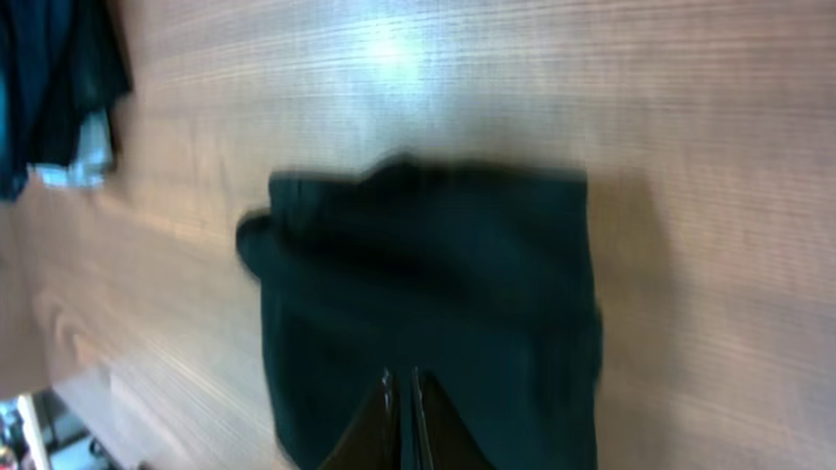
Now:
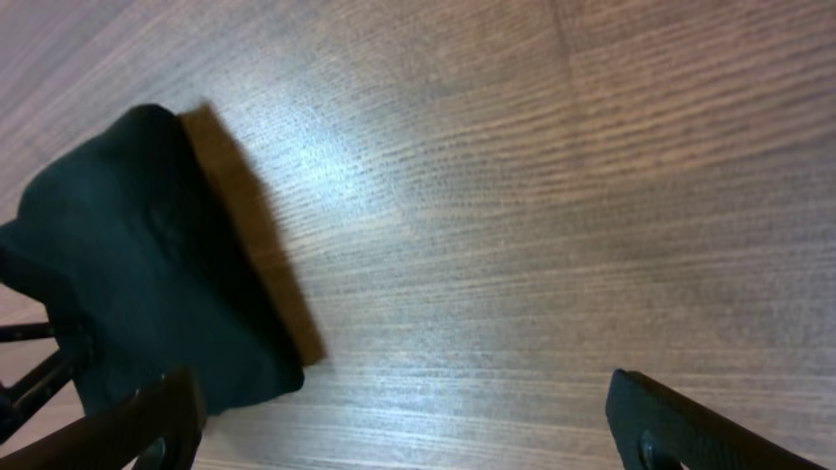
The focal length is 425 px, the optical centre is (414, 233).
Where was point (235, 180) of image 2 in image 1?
[645, 297]
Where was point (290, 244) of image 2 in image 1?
[689, 410]
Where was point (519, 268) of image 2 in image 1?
out of view
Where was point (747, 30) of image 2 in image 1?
out of view
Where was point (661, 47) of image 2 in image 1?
out of view
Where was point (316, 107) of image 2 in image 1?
out of view
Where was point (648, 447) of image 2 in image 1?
on the gripper
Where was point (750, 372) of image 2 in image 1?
out of view
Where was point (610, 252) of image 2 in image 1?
out of view
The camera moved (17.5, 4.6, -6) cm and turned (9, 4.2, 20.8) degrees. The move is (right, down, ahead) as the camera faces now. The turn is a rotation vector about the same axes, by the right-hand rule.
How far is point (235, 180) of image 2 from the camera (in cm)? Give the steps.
Match in image 1: (645, 297)
Lens distortion: small
With the camera's turn undone = (645, 297) rotated by (-9, -4.2, -20.8) degrees = (630, 281)
Disparity in x = 630 - 235 = 395 px
Pixels from centre = 630 - 414 = 216 px
Depth = (focal length * move right - pixels from centre * move ahead) / disparity = (425 * 17.5 - 216 * (-6)) / 395 = (7437.5 - (-1296)) / 395 = 8733.5 / 395 = 22.1 cm
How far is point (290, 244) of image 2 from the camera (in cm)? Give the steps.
Match in image 1: (689, 410)
Lens distortion: small
With the camera's turn undone = (689, 410) rotated by (-9, -4.2, -20.8) degrees = (718, 372)
Disparity in x = 718 - 290 = 428 px
Pixels from centre = 718 - 414 = 304 px
Depth = (focal length * move right - pixels from centre * move ahead) / disparity = (425 * 17.5 - 304 * (-6)) / 428 = (7437.5 - (-1824)) / 428 = 9261.5 / 428 = 21.6 cm
